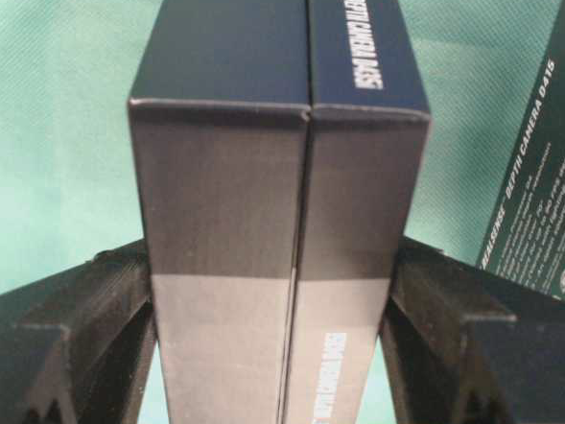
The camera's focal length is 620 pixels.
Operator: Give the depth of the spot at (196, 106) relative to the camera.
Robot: 3.8 in
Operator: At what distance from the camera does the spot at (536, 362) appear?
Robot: 3.2 in
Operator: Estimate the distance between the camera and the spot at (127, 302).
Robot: 4.9 in
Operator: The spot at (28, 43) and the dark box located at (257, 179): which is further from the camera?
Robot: The spot at (28, 43)
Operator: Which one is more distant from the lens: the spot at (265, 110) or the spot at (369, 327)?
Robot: The spot at (369, 327)
